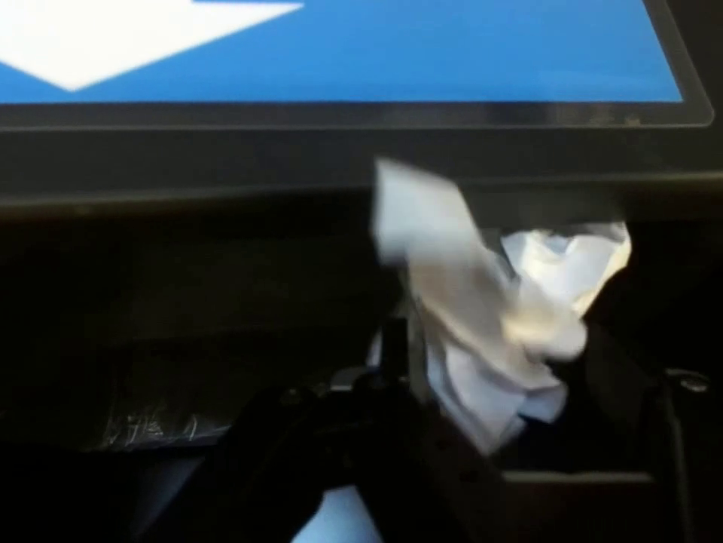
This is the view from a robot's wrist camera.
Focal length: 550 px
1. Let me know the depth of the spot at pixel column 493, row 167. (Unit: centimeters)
Around 12.2cm.
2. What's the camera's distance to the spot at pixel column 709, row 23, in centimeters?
Around 14.5cm.
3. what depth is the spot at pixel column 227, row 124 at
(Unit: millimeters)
Around 123mm.
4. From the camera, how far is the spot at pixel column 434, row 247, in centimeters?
Around 12.4cm.
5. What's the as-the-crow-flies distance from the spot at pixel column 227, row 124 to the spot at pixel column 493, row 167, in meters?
Around 0.059m.
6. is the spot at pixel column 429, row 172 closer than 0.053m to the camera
Nope.
